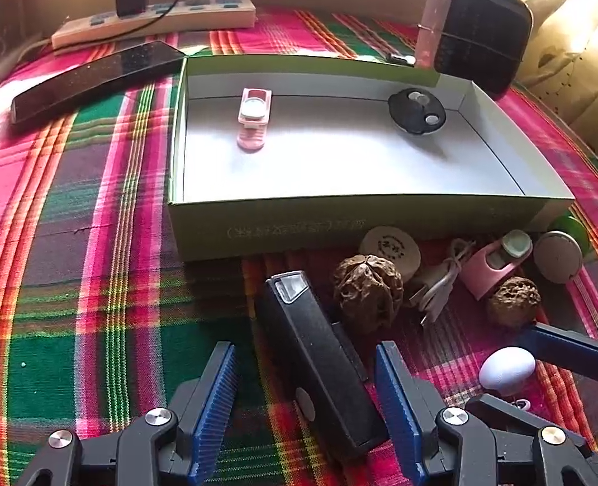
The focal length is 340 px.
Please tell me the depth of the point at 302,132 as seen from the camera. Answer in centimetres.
21.5 centimetres.

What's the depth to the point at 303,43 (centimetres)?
34.0 centimetres.

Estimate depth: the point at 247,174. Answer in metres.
0.184 metres.

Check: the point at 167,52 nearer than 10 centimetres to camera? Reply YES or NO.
NO.

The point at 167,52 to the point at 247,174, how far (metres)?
0.182 metres.

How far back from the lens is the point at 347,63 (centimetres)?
22.9 centimetres.

